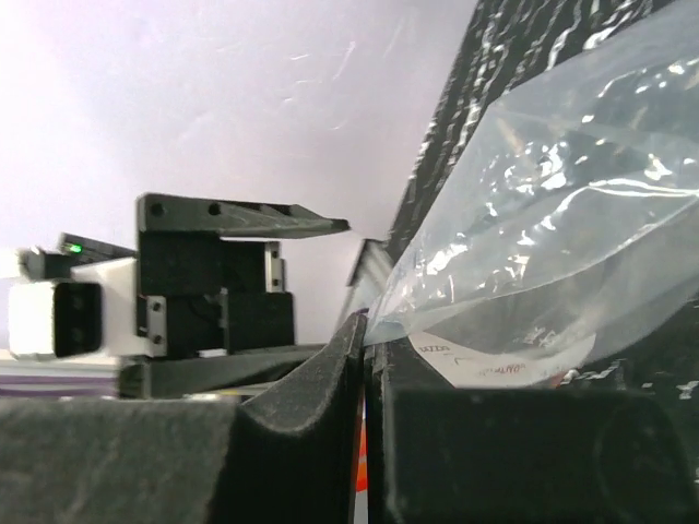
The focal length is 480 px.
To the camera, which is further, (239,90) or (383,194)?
(383,194)

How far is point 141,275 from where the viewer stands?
0.932ft

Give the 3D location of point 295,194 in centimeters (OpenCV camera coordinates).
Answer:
(-8.2, -10.5, 75.4)

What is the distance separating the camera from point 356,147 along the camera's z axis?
2.440 feet

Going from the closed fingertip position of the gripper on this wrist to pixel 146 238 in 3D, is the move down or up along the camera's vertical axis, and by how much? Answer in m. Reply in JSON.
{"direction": "up", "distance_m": 0.032}

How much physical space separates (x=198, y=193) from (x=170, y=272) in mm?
447

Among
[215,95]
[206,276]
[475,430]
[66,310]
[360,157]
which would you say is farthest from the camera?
[360,157]

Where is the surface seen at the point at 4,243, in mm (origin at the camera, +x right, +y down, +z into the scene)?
(-456, -24, 673)

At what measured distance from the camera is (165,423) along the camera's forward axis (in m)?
0.03

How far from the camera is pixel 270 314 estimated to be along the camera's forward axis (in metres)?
0.32

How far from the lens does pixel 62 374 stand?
0.68 meters

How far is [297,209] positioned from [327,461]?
0.850ft

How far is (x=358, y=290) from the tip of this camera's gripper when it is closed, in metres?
0.70

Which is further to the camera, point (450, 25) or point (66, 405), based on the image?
point (450, 25)

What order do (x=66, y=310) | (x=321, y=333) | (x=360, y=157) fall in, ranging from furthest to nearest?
(x=321, y=333), (x=360, y=157), (x=66, y=310)

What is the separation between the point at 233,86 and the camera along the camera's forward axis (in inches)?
25.80

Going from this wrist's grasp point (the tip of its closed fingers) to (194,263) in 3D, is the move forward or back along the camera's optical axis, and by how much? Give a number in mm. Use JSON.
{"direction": "forward", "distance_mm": 152}

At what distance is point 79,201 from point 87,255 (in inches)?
15.16

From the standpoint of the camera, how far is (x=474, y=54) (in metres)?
0.64

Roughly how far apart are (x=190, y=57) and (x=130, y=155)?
0.504 feet

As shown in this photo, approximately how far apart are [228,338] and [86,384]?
0.48m

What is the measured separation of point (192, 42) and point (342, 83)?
20.2 cm

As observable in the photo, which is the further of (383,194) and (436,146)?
(383,194)

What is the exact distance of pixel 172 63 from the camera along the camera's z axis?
0.62 m

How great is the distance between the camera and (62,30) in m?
0.58

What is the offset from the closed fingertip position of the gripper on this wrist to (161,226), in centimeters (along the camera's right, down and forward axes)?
(-11.5, -3.9, 13.8)

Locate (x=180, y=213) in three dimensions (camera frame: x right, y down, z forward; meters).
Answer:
(-0.099, -0.029, 0.291)
